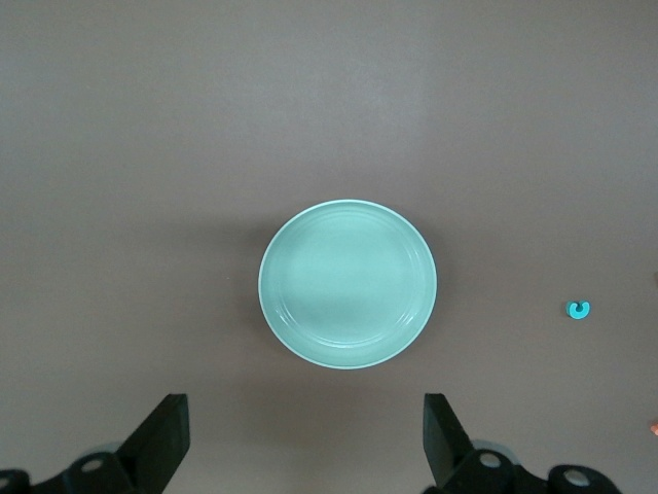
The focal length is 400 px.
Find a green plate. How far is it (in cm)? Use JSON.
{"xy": [348, 277], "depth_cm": 46.3}
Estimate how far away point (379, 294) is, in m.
0.468
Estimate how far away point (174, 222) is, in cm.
44.9
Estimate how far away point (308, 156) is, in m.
0.435
